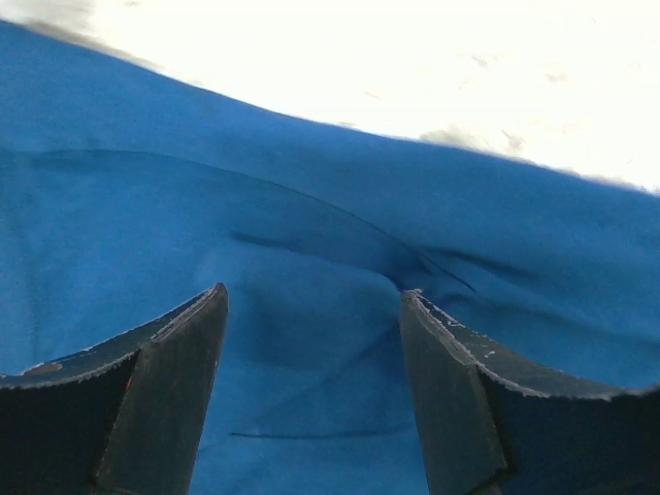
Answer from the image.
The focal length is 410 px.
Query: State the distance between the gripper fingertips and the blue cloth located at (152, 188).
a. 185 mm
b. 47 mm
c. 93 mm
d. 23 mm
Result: c
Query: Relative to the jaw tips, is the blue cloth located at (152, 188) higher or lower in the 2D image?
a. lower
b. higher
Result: b
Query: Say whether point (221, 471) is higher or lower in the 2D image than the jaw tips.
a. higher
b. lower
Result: b
